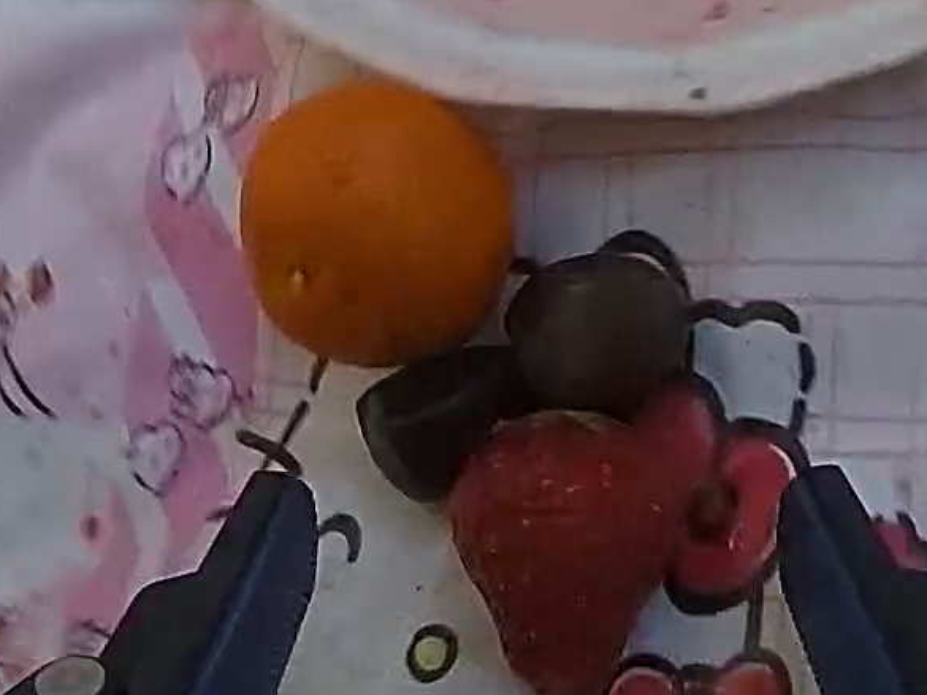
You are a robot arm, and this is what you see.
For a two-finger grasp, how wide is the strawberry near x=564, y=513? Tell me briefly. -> Measured across, the strawberry near x=564, y=513 comes to 0.030 m.
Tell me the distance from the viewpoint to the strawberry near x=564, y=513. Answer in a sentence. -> From the look of it, the strawberry near x=564, y=513 is 0.122 m from the camera.
